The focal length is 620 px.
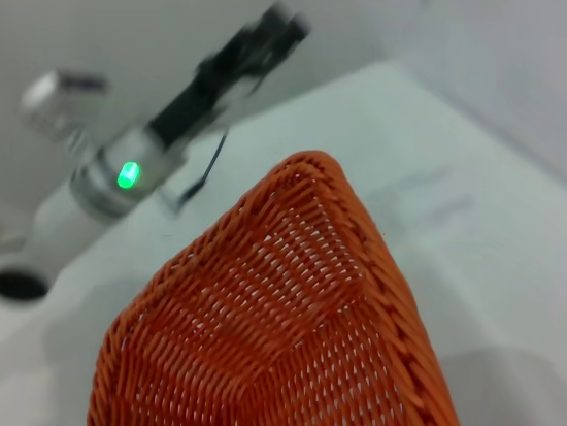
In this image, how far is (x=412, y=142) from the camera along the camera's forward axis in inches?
28.01

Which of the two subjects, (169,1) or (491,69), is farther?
(169,1)

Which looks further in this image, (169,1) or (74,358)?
(169,1)

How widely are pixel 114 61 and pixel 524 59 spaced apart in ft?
1.933

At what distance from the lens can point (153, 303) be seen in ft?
1.645

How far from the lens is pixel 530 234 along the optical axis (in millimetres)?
539

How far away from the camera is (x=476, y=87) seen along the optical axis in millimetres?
664

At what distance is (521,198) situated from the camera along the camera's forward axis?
58.2 cm

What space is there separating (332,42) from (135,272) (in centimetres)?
46.7

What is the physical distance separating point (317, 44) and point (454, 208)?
44.8 centimetres

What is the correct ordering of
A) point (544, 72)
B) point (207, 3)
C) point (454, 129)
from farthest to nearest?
point (207, 3)
point (454, 129)
point (544, 72)

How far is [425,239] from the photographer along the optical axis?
57.9cm

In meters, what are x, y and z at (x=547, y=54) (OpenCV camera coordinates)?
(0.219, -0.132, 0.521)

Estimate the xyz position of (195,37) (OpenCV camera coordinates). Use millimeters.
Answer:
(-130, -259, 932)

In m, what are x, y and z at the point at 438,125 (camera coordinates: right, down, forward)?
(0.178, -0.100, 0.716)

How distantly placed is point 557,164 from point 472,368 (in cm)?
22.9

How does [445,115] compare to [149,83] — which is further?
[149,83]

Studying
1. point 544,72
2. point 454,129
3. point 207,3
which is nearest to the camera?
point 544,72

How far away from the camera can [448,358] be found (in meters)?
0.465

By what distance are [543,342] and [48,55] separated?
0.741m

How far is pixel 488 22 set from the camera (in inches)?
23.22

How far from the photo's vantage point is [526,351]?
0.448 meters

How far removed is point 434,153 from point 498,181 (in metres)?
0.092
